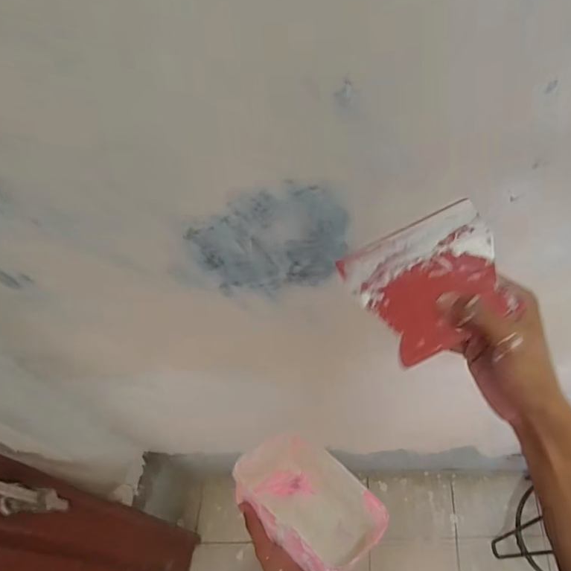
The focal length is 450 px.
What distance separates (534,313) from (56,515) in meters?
0.890

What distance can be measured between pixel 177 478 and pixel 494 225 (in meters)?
1.297

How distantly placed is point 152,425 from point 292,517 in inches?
30.65

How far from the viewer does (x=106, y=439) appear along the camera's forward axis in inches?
46.04

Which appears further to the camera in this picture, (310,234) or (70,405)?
(70,405)

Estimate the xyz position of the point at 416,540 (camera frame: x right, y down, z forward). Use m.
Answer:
(0.450, 0.875, 1.345)

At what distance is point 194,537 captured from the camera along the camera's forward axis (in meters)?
1.414

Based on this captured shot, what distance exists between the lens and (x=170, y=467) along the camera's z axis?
142.2 cm

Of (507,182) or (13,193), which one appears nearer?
(507,182)

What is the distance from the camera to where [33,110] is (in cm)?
54.5

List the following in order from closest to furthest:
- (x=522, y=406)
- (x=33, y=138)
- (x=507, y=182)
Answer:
(x=522, y=406) → (x=507, y=182) → (x=33, y=138)

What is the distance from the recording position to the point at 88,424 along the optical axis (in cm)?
112.5

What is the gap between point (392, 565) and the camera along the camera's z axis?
1312 millimetres

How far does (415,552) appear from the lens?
1.327 meters

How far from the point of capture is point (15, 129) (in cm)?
56.5

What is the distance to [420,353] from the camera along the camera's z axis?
0.323m

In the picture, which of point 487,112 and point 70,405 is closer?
point 487,112

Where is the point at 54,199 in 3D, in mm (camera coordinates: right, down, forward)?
(-263, -90, 631)

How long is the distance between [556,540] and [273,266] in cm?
47.8

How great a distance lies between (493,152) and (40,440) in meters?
0.997

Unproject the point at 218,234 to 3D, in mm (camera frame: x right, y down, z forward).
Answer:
(-76, -57, 629)

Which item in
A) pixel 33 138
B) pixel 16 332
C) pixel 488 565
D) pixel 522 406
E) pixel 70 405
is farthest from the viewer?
pixel 488 565

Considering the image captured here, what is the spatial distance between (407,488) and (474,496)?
232mm
